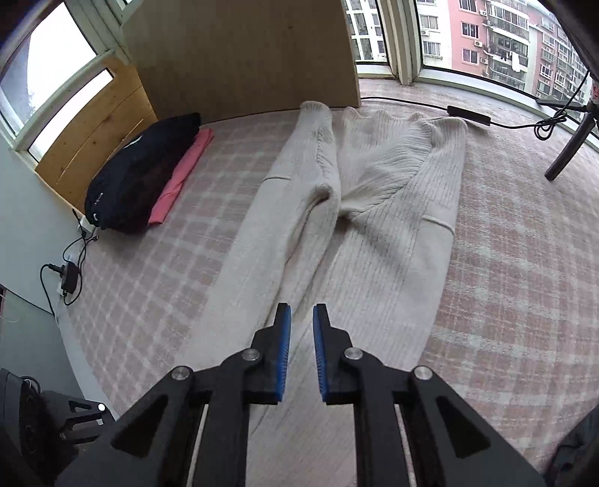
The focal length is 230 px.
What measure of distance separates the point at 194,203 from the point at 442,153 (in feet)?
0.984

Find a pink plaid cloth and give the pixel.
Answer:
(516, 284)

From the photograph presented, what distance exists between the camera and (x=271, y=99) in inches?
13.70

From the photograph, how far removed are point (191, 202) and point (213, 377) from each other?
0.860 feet

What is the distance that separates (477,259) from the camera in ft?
0.484

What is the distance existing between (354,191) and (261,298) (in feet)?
0.376

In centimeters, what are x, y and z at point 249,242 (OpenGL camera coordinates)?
(-4.3, 0.5, -19.3)

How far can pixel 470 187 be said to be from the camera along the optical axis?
17.9cm

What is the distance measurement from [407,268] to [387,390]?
0.365ft

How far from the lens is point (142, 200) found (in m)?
0.274

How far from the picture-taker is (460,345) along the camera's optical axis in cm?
12.3

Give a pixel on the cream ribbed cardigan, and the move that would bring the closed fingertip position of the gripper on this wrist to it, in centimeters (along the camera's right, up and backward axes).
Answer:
(388,233), offset (6.5, 4.8, -3.0)

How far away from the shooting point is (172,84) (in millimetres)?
354

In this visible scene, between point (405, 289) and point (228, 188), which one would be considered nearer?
point (405, 289)

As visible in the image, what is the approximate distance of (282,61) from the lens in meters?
0.282

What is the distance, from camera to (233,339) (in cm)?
15.7

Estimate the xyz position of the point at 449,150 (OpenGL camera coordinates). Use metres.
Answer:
(0.160, 0.105, -0.190)

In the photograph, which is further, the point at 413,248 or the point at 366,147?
the point at 366,147
